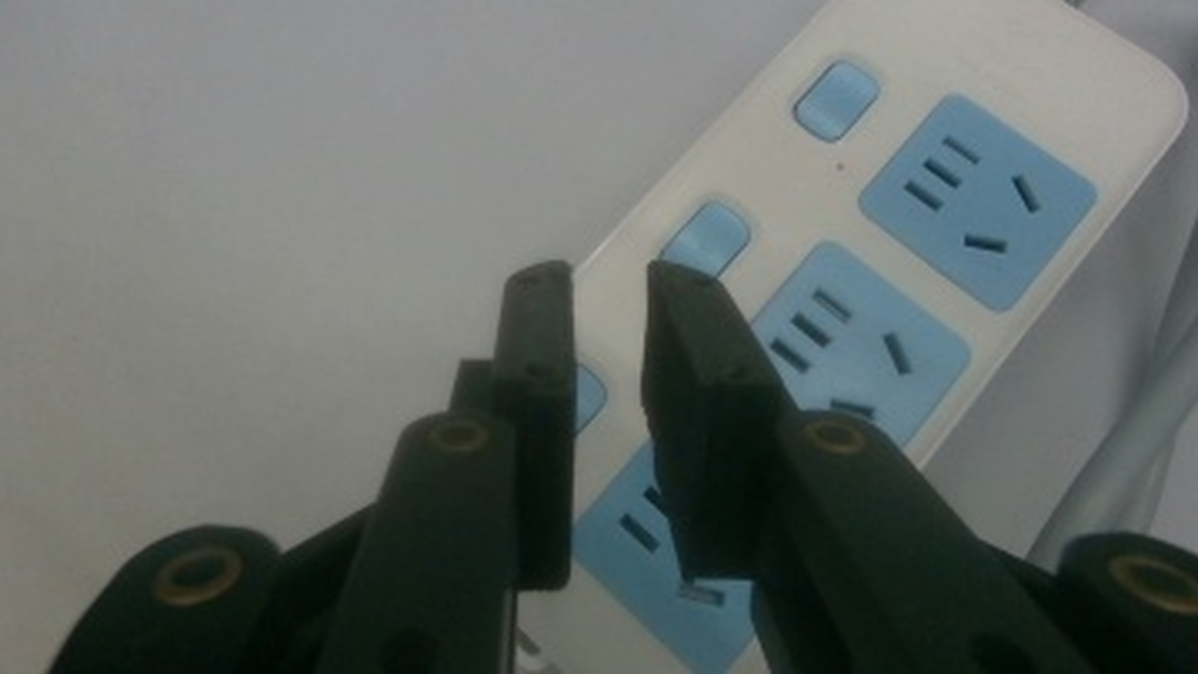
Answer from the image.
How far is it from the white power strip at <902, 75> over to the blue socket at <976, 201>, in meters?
My estimate is 0.030 meters.
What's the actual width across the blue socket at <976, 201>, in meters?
Close to 0.035 meters.
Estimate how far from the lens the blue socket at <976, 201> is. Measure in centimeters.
About 14.1 centimeters from the camera.
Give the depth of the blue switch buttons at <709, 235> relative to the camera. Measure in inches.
Roughly 5.6 inches from the viewpoint.
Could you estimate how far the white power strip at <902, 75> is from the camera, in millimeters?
The depth is 150 millimeters.
